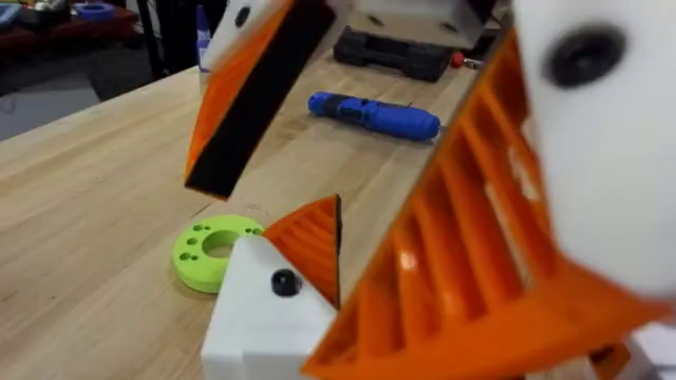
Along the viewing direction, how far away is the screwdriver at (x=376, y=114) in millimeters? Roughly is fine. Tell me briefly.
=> I'd say 573 mm.
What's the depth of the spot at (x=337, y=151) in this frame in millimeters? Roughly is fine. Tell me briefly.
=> Roughly 549 mm.
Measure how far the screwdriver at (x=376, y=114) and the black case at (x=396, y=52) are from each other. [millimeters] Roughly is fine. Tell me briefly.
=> Straight line: 276 mm.
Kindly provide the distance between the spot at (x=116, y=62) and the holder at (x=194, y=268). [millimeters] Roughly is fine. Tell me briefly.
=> That's roughly 3067 mm.
